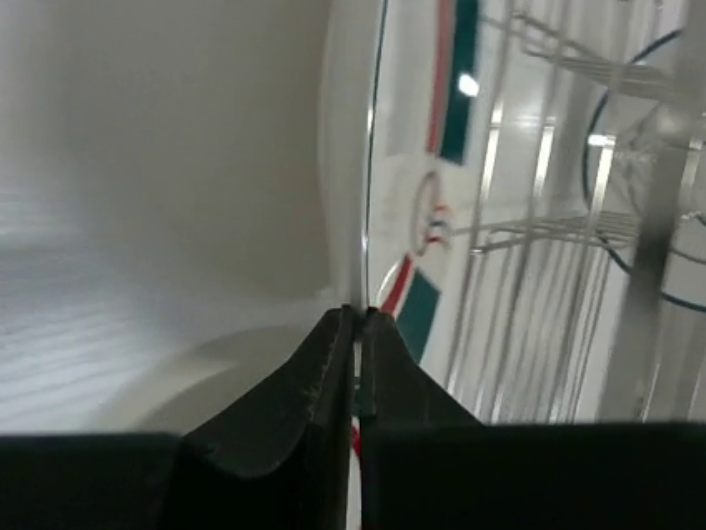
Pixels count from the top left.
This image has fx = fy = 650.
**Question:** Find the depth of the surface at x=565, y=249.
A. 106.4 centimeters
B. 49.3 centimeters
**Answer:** B

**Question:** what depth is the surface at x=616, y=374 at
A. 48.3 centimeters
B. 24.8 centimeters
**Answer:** B

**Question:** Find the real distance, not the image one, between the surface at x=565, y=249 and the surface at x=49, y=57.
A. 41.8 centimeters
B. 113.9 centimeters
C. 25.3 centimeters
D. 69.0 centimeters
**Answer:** A

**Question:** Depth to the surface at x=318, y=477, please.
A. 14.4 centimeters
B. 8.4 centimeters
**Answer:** B

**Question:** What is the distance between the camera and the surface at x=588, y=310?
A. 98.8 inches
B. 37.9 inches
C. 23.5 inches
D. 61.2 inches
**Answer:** C

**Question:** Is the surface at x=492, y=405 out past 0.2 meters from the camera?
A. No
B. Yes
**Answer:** B

